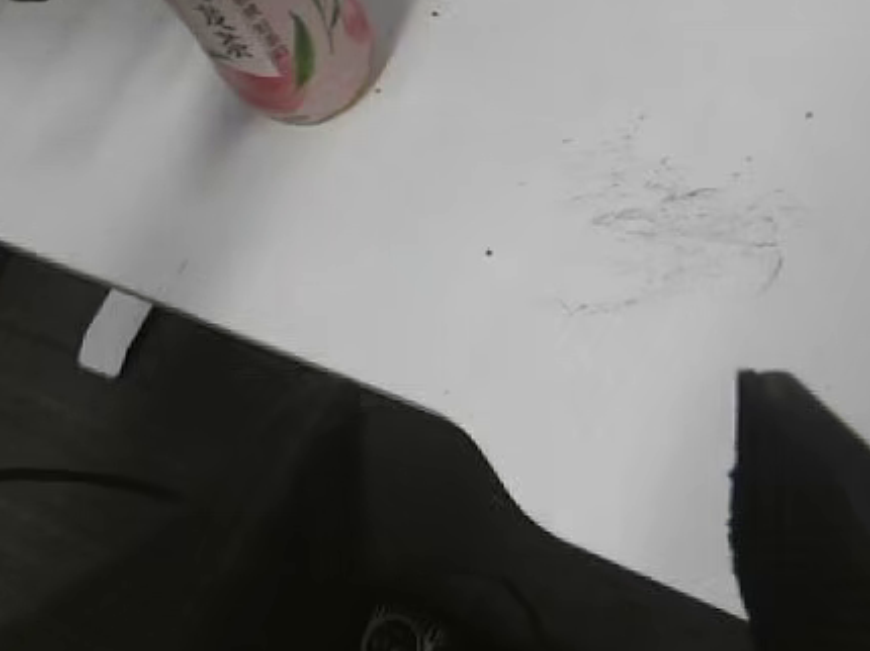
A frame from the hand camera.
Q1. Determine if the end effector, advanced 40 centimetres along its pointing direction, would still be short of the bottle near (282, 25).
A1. no

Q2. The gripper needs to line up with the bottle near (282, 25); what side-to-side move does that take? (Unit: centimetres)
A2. left 9.4

